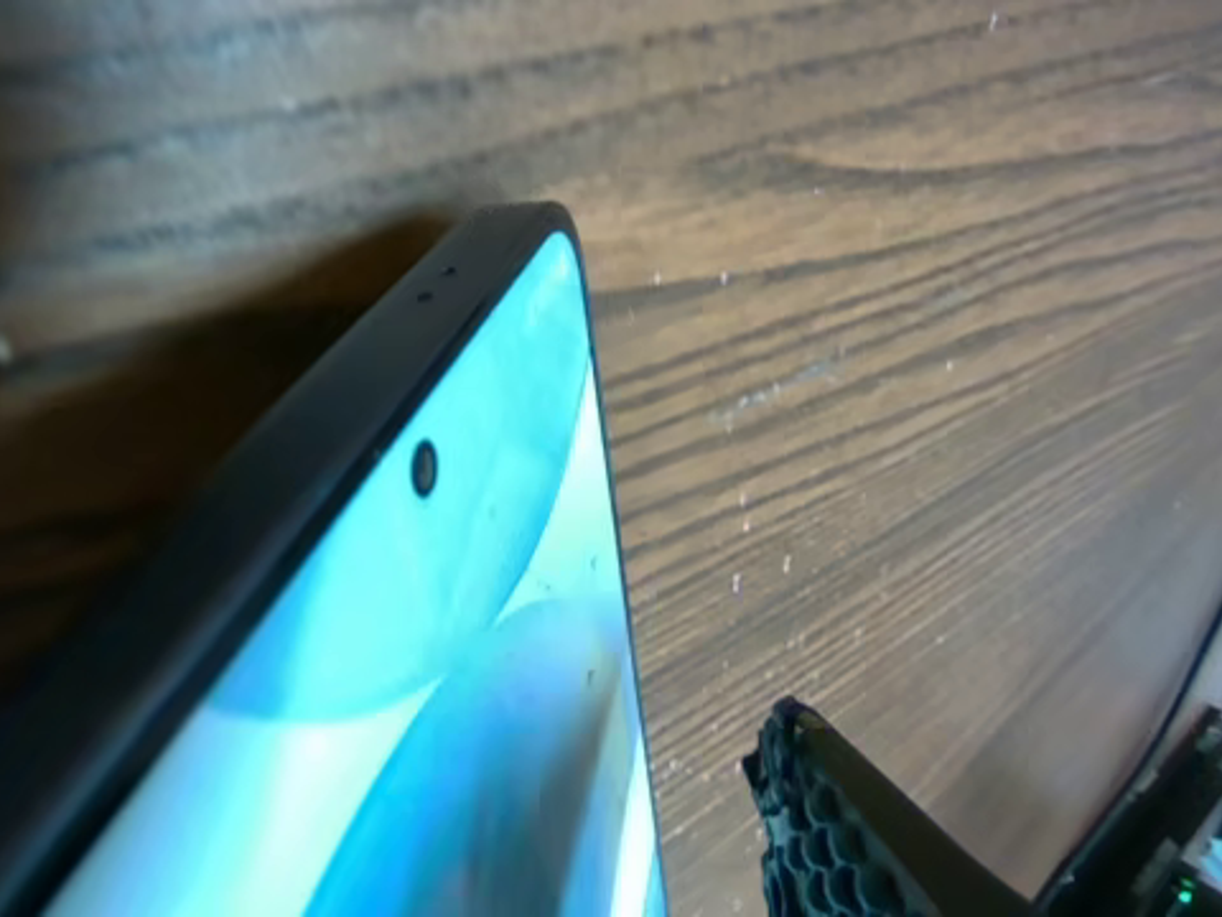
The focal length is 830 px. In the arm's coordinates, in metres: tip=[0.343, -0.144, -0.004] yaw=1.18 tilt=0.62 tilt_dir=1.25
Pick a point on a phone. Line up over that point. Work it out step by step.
Phone: pixel (344, 582)
Spot straight below the gripper: (471, 689)
Offset right in the picture ~ -0.026 m
Offset up in the picture ~ 0.040 m
Picture right, in the arm's axes = (cos(yaw), sin(yaw)) = (cos(1.18), sin(1.18)) = (0.381, 0.925)
Picture up, in the arm's axes = (-sin(yaw), cos(yaw)) = (-0.925, 0.381)
Move = offset right * picture right + offset up * picture up = -0.026 * (0.381, 0.925) + 0.040 * (-0.925, 0.381) = (-0.047, -0.009) m
New position = tip + move = (0.343, -0.144) + (-0.047, -0.009) = (0.296, -0.153) m
Distance to move = sqrt((-0.047)**2 + (-0.009)**2) = 0.048 m
Lined up already (within 0.02 m)? 0.048 >= 0.02, so no
